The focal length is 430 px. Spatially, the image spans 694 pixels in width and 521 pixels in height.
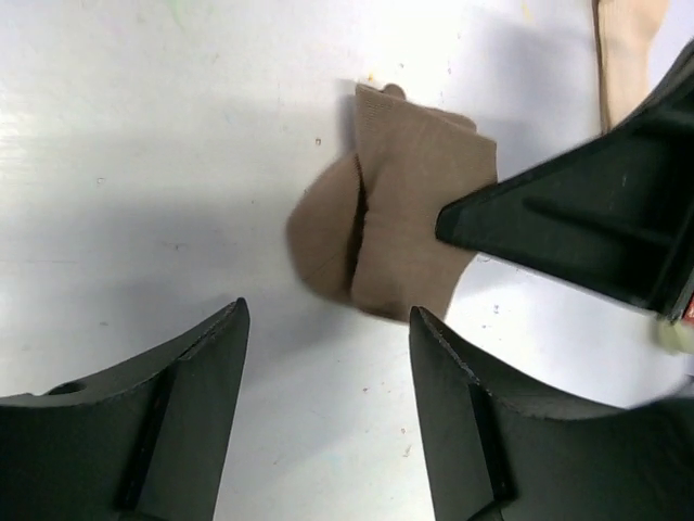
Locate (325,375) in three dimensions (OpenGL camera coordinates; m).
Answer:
(-0.009, -0.054, -0.205)

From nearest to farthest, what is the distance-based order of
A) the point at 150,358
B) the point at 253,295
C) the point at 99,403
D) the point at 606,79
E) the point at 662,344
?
the point at 99,403 < the point at 150,358 < the point at 253,295 < the point at 606,79 < the point at 662,344

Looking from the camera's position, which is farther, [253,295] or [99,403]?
[253,295]

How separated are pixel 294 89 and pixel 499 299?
192 mm

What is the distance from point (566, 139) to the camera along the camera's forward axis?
316mm

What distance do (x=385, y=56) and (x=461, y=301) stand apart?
14.6 centimetres

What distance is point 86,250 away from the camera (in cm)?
13.9

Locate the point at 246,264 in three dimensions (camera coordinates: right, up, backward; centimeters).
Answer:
(-4.0, 0.0, -17.4)

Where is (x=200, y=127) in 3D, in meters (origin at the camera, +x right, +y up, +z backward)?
(-0.054, 0.050, -0.157)

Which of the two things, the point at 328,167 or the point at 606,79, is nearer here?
the point at 328,167

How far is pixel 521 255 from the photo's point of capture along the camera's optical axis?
6.37 inches

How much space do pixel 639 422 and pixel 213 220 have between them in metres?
0.15

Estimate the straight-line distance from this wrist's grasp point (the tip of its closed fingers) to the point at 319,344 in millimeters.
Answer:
56

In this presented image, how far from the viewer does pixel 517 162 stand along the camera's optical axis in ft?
0.92

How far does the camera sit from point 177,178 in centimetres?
15.4

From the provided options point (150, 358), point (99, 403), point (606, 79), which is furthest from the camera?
point (606, 79)

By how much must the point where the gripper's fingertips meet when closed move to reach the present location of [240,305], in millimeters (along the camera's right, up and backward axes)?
(-30, 3, 5)

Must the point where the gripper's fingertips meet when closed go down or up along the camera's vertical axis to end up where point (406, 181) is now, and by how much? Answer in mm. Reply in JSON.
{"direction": "up", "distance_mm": 50}

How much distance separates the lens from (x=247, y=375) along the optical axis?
180 mm

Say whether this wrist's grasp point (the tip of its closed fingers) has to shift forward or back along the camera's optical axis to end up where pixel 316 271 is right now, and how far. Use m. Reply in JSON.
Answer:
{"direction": "forward", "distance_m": 0.043}

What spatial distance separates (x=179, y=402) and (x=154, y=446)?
1.2 cm

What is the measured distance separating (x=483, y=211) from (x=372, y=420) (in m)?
0.13

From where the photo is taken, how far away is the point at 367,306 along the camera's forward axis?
0.18 metres

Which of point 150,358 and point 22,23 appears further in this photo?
point 22,23

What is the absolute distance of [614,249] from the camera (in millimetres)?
150

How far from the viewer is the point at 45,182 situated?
13.1cm

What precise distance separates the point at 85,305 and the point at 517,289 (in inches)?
10.31
